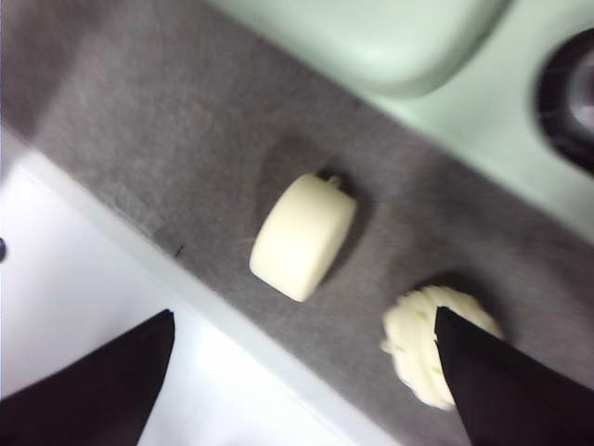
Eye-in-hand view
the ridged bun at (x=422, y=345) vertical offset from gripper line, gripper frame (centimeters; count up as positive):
-5
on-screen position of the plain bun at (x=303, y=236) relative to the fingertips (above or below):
above
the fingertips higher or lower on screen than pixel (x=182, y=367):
higher
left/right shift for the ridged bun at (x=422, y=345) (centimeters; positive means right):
5
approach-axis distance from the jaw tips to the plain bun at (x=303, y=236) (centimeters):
8
